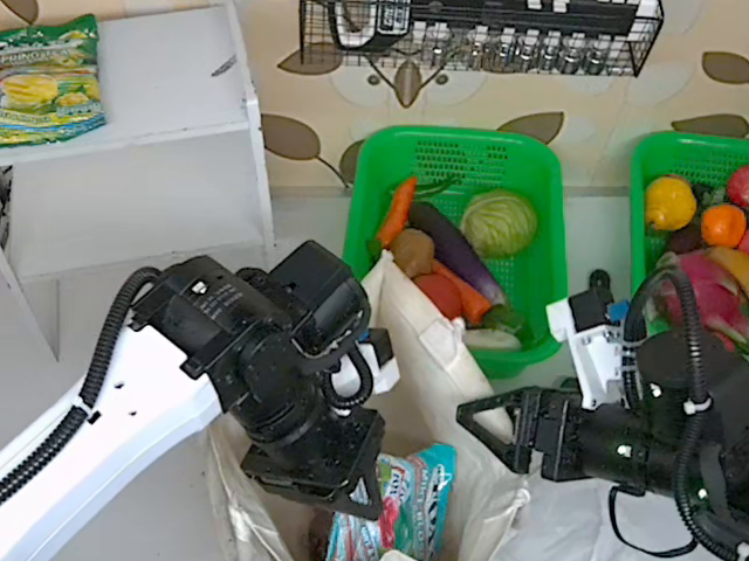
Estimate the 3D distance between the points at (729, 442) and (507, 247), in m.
0.56
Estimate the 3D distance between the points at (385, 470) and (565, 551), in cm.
30.8
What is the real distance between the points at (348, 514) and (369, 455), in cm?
8.5
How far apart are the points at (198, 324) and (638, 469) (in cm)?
33.1
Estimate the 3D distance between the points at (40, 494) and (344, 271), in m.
0.24
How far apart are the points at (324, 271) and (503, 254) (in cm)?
56.9
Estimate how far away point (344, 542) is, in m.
0.66
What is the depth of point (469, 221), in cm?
110.7
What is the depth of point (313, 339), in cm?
57.6
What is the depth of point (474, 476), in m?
0.77
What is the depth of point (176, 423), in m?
0.48
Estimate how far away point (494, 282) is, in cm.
108.8
